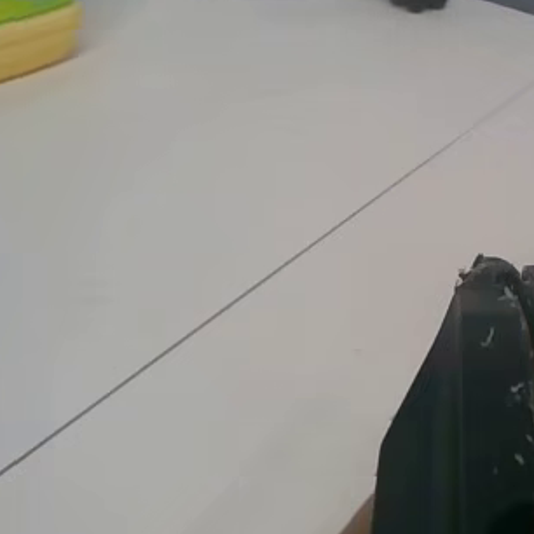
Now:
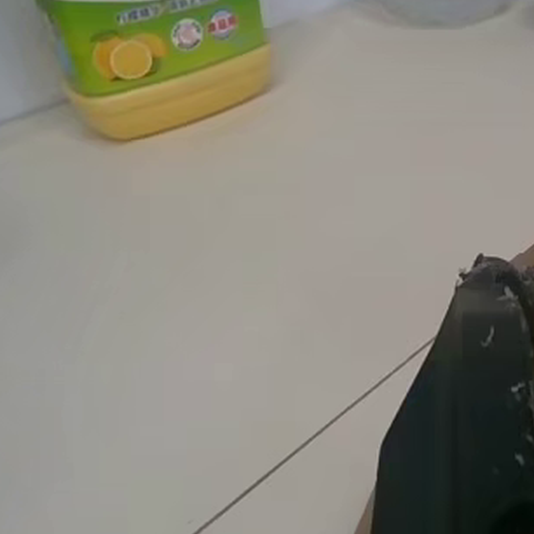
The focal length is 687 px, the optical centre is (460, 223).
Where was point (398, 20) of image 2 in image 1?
out of view
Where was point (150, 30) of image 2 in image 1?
out of view
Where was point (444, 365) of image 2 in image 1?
on the gripper
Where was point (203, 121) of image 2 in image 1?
[0, 85]
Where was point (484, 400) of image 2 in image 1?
on the gripper
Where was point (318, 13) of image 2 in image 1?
out of view
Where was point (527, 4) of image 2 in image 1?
out of view
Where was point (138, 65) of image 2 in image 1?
out of view
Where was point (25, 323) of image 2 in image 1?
out of view
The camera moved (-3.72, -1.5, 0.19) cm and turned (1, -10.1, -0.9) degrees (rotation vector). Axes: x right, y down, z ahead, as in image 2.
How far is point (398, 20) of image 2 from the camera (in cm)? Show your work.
Match in image 1: out of view, so can't triangulate
Estimated depth ~ 72.1 cm
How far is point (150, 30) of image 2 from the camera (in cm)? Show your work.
Match in image 1: out of view, so can't triangulate
Estimated depth ~ 48.0 cm
